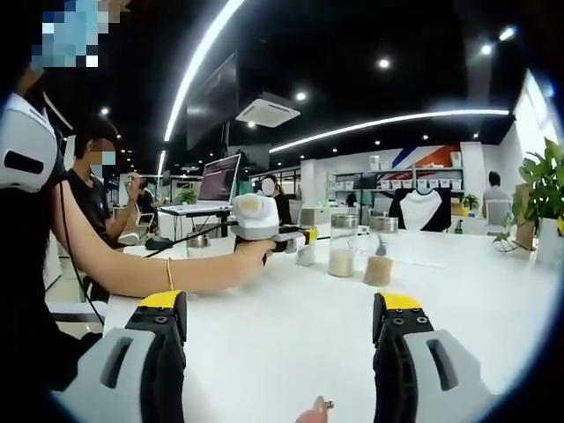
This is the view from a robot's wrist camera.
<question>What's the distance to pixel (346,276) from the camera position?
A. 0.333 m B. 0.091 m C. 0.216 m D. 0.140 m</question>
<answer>A</answer>
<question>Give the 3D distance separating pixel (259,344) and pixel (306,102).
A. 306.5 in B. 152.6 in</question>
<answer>B</answer>
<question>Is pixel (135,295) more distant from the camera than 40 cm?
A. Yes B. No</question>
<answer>B</answer>
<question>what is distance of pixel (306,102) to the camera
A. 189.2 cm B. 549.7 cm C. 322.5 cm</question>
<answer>C</answer>
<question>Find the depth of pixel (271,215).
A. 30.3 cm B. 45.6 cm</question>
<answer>A</answer>
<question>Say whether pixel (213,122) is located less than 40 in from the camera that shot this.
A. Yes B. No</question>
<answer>A</answer>
